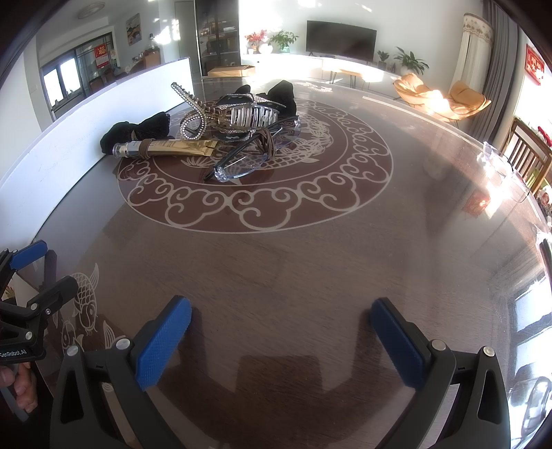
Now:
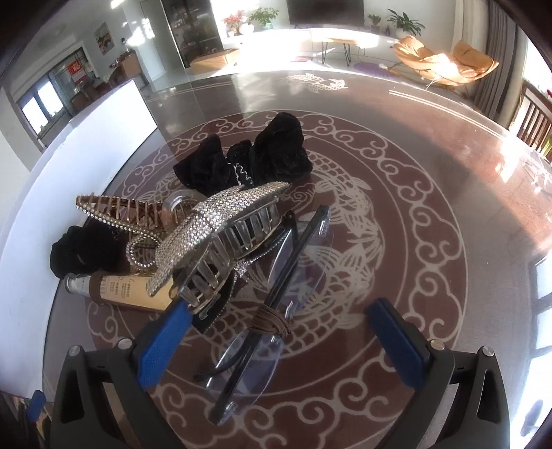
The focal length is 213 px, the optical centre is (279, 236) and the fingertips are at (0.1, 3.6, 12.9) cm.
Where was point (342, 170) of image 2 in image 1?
[314, 118]
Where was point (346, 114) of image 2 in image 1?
[324, 101]
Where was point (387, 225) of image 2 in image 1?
[336, 136]
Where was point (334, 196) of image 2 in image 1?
[307, 124]
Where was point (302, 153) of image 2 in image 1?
[291, 99]
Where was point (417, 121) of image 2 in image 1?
[375, 110]
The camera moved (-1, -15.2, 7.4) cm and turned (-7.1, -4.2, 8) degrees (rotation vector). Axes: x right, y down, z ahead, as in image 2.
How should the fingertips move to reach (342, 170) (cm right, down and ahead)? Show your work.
Same point in image 1: (314, 118)
Lens distortion: too large to triangulate
Estimated depth ≈ 16.7 cm
Right of the camera ≈ 5.3 cm
Down from the camera ≈ -5.6 cm
From the fingertips = (right, down, depth) − fingertips = (5.3, -5.6, 16.7) − (0.1, 3.6, 12.9) = (5.2, -9.2, 3.8) cm
Between the fingers? no
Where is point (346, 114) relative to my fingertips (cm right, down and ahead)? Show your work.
Same point in image 1: (324, 101)
Lens distortion: too large to triangulate
Estimated depth ≈ 21.3 cm
Right of the camera ≈ 8.0 cm
Down from the camera ≈ -14.5 cm
From the fingertips = (right, down, depth) − fingertips = (8.0, -14.5, 21.3) − (0.1, 3.6, 12.9) = (7.9, -18.1, 8.4) cm
Between the fingers? no
